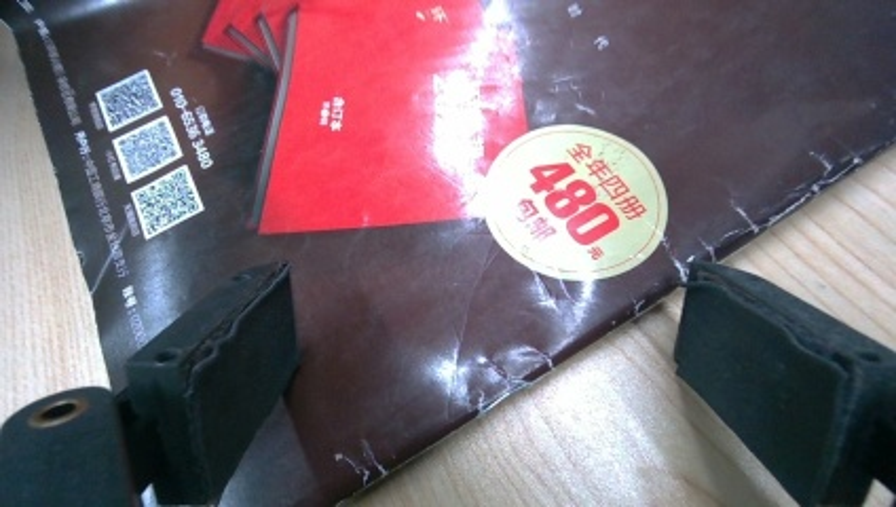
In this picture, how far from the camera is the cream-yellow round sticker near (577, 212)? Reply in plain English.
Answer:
The camera is separated from the cream-yellow round sticker near (577, 212) by 9.6 centimeters.
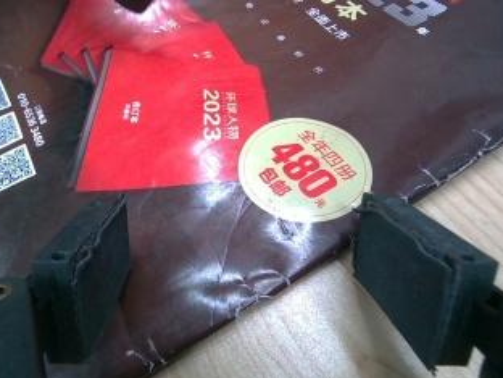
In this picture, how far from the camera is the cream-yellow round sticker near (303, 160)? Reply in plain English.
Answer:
The camera is separated from the cream-yellow round sticker near (303, 160) by 11.7 centimeters.
